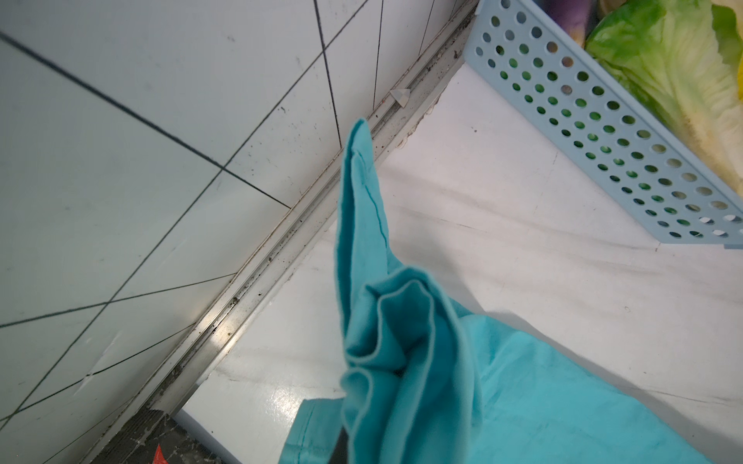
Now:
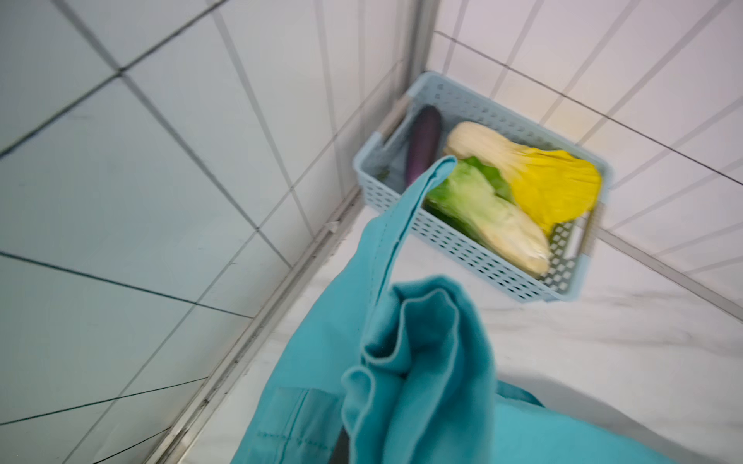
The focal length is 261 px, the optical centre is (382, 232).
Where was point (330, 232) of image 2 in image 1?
[396, 105]
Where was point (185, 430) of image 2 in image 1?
[213, 328]
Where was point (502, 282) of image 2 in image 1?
[657, 210]
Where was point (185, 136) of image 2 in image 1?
out of view
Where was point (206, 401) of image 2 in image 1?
[235, 300]
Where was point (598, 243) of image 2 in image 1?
out of view
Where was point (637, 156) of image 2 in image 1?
out of view
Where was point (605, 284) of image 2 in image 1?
out of view
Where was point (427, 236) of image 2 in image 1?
[561, 124]
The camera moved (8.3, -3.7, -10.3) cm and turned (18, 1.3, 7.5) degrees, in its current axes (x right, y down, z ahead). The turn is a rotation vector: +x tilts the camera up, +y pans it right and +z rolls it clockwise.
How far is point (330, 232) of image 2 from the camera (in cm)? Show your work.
In image 1: (396, 105)
Lens distortion: small, but non-square pixels can throw off triangulation
Depth ~ 43.0 cm
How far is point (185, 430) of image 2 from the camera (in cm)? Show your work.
In image 1: (213, 328)
Lens distortion: small, but non-square pixels can throw off triangulation
Depth ~ 32.3 cm
